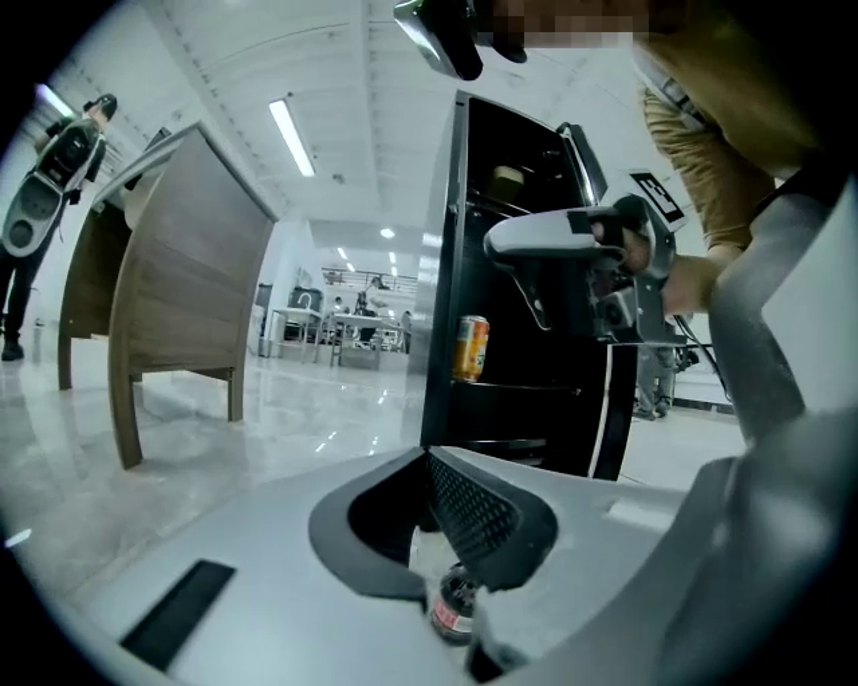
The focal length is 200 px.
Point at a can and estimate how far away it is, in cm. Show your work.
Location: (472, 339)
Edge pixels: (465, 379), (475, 316)
Size in the image = √((475 − 465)² + (379 − 316)²) = 64 px
Actual size ≈ 10.9 cm
Depth = focal length × actual size ÷ size in the image = 200 × 10.9 ÷ 64 = 34.1 cm
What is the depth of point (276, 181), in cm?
232.3
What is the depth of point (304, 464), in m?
0.41
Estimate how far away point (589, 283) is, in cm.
14.5
